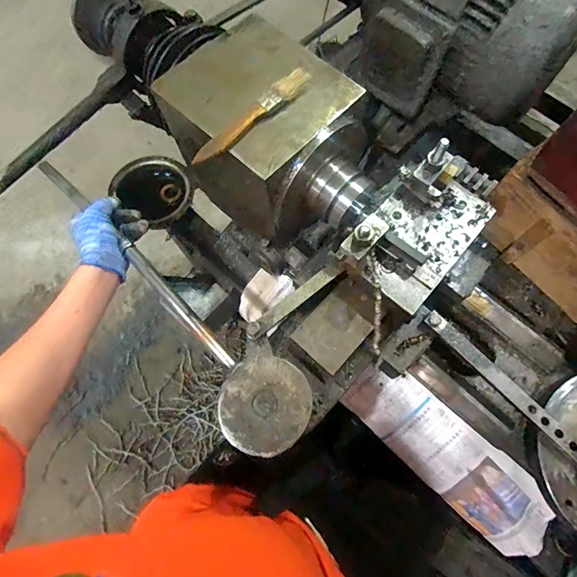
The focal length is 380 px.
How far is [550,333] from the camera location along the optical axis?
594mm

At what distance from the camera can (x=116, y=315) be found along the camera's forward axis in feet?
4.638

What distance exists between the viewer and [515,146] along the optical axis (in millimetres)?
692

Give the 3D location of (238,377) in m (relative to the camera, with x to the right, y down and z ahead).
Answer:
(-0.053, 0.098, 0.434)

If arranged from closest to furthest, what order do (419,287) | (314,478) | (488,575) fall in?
(419,287), (314,478), (488,575)

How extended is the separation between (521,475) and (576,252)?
319mm

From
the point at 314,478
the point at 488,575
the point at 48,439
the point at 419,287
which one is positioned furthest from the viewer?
the point at 48,439

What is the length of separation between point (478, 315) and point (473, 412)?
0.414 ft

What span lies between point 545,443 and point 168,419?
1.107m

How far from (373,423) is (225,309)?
0.307 meters

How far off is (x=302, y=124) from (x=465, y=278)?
0.937ft

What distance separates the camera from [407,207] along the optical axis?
457mm

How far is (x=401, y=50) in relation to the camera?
1.622ft

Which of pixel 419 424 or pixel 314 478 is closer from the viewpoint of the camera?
pixel 419 424

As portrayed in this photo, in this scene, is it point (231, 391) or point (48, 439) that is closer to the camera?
point (231, 391)

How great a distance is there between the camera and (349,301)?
1.517 ft

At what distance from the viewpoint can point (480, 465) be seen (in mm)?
518

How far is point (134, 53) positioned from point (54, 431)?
1186mm

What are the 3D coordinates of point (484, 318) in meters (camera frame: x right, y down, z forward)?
(0.263, 0.040, 0.494)

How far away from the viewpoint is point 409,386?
1.799ft

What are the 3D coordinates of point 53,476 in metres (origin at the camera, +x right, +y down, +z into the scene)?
(-0.714, 0.575, 1.273)

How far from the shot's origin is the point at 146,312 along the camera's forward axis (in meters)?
1.388

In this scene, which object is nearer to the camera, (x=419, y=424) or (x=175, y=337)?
(x=419, y=424)
